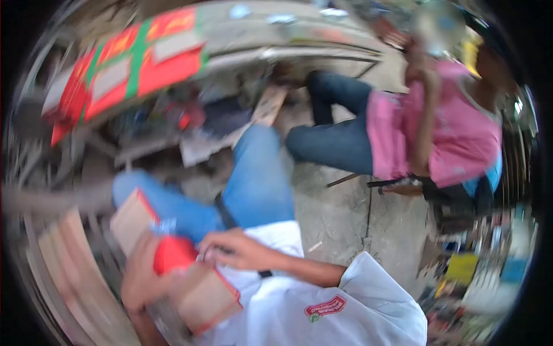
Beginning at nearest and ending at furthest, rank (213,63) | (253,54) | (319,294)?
(319,294) < (213,63) < (253,54)

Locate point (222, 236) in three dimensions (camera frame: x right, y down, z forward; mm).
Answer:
(-77, 88, 251)

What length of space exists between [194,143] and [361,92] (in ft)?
2.31

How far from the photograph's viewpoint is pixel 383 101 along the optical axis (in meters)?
0.51

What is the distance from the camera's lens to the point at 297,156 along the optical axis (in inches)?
23.72

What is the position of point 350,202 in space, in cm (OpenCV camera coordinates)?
(54.4, 17.4, 115.6)

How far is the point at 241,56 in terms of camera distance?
41.3cm

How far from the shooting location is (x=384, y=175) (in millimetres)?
557

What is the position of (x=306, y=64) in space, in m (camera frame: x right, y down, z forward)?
(0.179, -0.595, 0.787)

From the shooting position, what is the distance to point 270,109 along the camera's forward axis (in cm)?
73.1

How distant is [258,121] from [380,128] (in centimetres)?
48.5

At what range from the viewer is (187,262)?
227 mm

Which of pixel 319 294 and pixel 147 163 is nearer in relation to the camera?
pixel 319 294

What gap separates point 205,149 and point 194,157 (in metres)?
0.06

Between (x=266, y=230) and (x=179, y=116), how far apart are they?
0.55 meters

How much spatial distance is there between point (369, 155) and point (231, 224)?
0.48 meters

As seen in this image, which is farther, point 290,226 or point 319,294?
point 290,226

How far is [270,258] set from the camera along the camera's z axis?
0.28 metres

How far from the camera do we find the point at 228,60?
402 mm

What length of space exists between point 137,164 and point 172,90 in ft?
2.04

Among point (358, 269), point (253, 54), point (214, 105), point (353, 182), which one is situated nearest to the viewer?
point (358, 269)

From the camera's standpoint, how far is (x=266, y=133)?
1.639 feet

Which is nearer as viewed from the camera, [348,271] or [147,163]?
[348,271]
